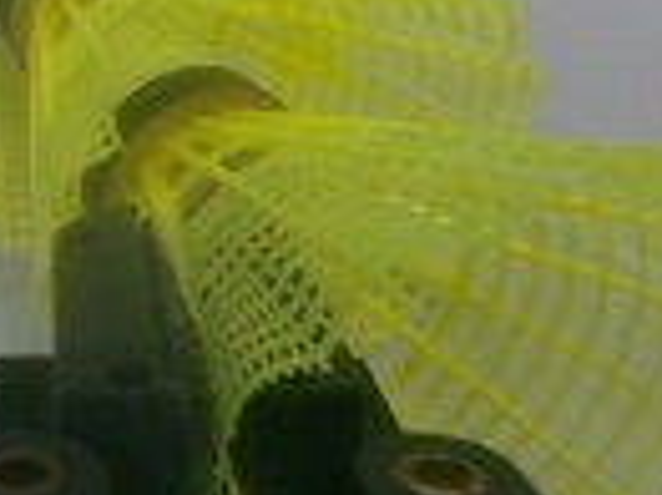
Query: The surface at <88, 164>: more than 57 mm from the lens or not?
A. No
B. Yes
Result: B. Yes
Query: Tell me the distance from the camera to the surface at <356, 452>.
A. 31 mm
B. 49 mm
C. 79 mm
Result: C. 79 mm
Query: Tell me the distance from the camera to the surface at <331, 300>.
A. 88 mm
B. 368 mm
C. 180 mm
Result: A. 88 mm
